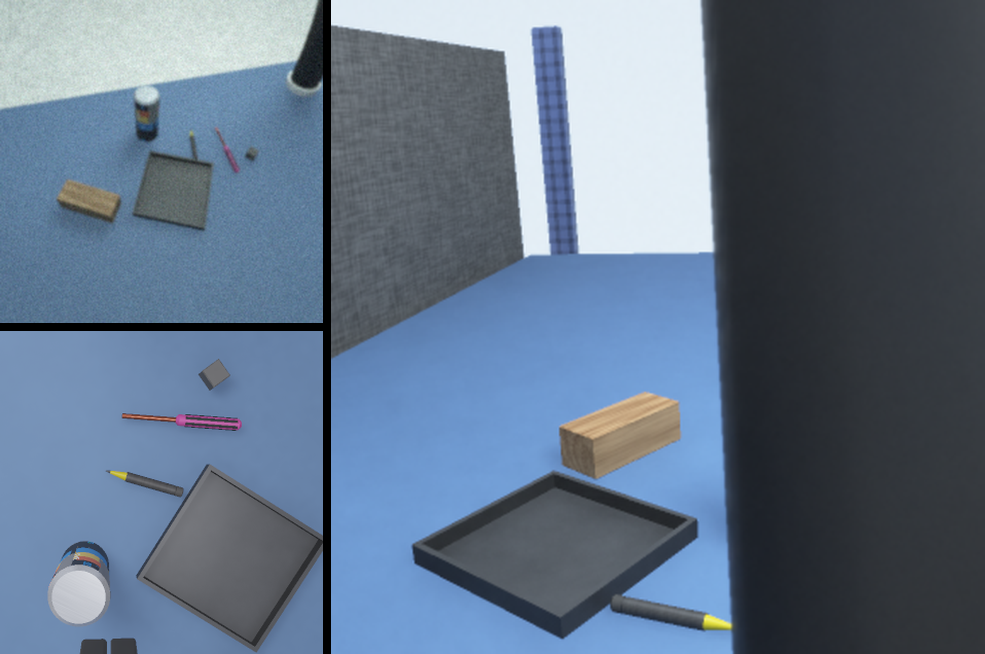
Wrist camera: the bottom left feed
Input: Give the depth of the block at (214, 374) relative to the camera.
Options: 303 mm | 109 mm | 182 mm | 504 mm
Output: 504 mm
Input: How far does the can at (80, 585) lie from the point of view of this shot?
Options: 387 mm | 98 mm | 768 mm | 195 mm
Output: 387 mm
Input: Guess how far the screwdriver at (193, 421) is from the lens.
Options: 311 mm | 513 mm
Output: 513 mm
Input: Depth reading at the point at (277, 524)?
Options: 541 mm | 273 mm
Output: 541 mm
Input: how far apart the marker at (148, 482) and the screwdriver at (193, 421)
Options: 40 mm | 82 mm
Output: 82 mm
